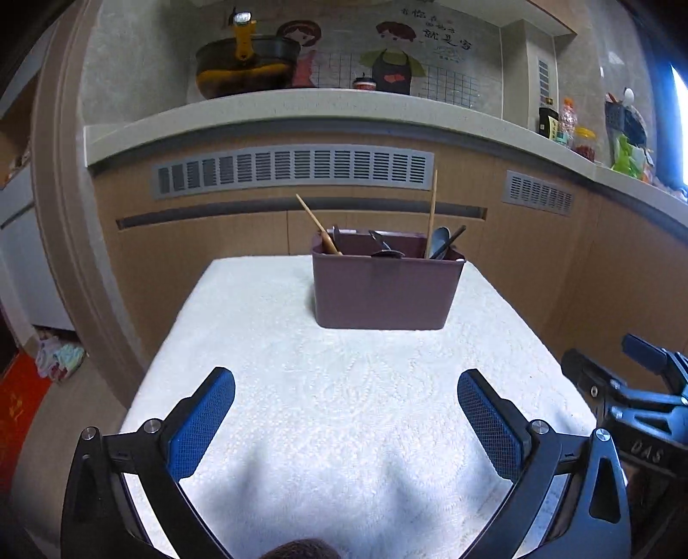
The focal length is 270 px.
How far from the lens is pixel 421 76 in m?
0.780

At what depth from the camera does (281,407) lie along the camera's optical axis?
0.773 feet

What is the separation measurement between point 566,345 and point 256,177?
1.014 m

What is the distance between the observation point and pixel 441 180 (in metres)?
0.487

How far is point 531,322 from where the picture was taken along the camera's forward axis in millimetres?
729

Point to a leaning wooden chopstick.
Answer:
[310, 213]

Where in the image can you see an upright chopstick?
[432, 211]

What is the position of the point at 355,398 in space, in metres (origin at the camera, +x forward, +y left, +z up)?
(0.249, -0.011, -0.108)

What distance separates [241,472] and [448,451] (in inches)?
7.16

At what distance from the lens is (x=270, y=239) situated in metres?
0.525

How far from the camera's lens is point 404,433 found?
214 mm

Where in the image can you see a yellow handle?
[244, 43]

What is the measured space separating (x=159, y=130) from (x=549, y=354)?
776mm

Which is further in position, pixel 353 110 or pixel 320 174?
pixel 320 174

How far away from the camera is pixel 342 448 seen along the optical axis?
0.660 ft

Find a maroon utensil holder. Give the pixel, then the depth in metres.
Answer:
(383, 293), 0.314 metres

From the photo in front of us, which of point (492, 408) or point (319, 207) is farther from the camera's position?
point (319, 207)

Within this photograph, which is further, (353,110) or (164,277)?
(164,277)

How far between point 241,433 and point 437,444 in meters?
0.180

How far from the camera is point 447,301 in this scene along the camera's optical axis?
0.325 meters

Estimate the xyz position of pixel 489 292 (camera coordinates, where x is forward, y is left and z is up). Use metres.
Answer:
(0.440, -0.269, -0.003)

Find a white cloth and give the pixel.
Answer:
[344, 409]
